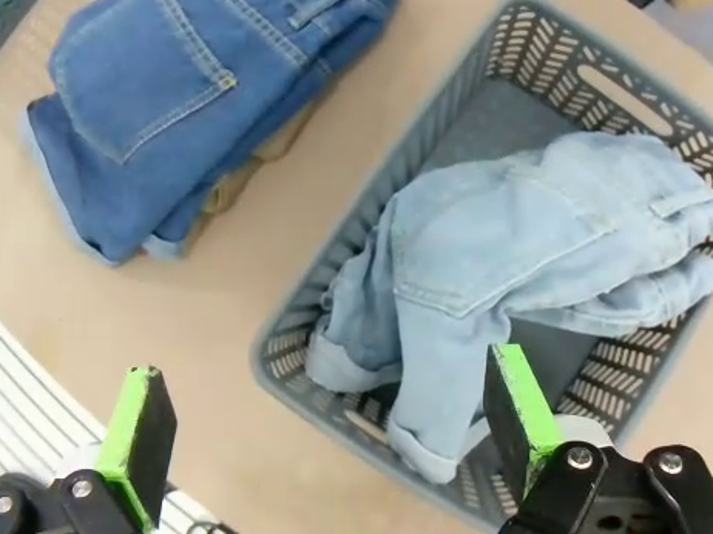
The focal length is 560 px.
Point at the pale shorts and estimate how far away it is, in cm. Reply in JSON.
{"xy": [534, 241], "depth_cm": 30.0}
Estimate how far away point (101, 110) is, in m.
0.36
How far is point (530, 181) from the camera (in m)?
0.34
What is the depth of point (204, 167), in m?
0.37
